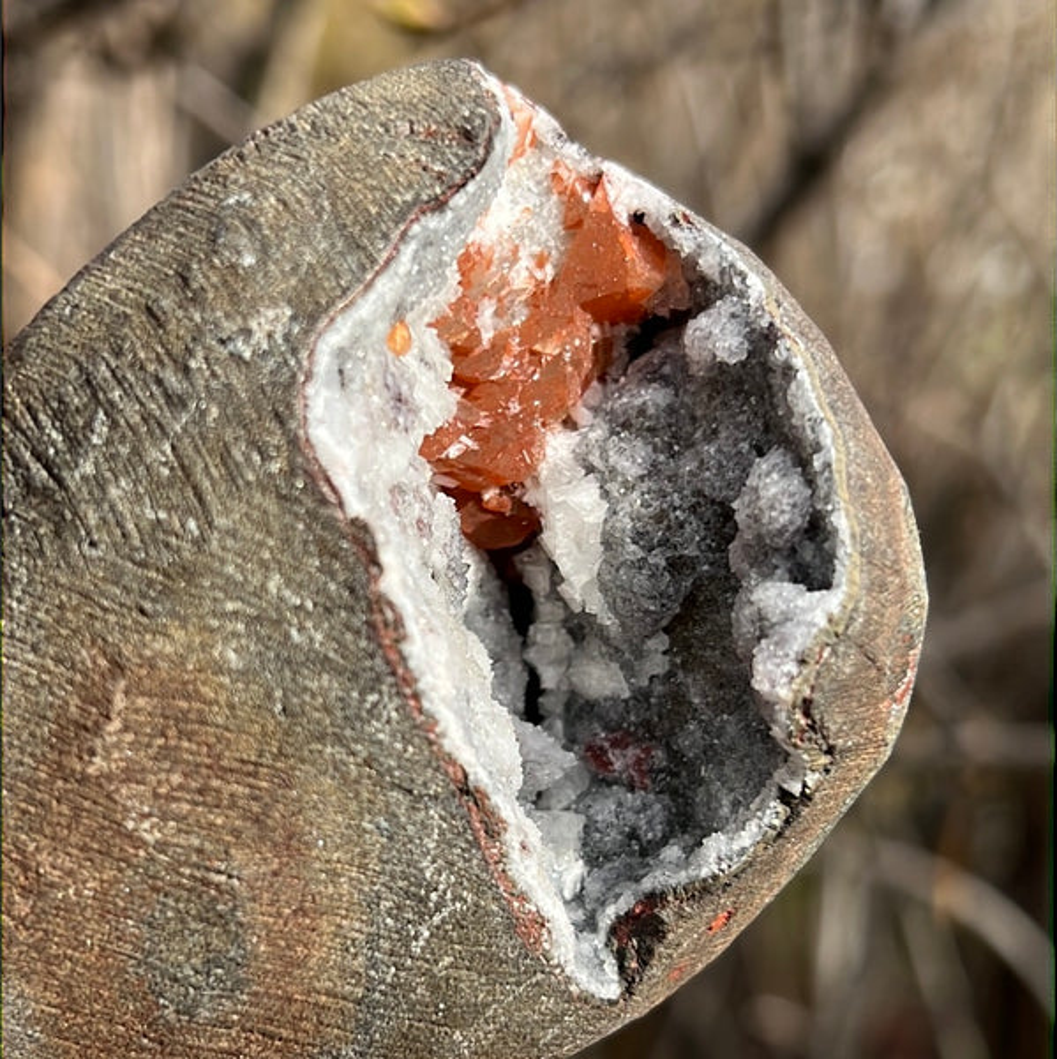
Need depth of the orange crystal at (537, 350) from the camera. 11.1 cm
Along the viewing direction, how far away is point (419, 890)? 10.1 cm
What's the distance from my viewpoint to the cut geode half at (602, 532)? 11.3 cm
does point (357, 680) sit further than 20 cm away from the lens no
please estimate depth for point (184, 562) 9.6 cm
